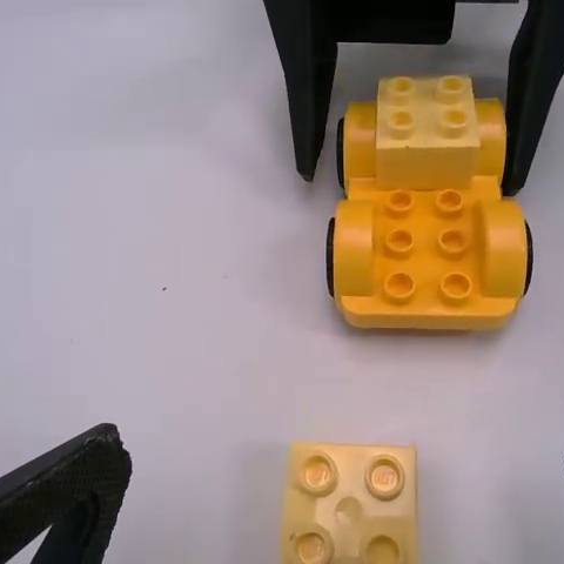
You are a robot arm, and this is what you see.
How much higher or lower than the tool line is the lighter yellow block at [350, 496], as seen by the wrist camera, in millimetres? Down: 18mm
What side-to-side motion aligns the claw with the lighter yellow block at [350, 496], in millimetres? Right: 1mm
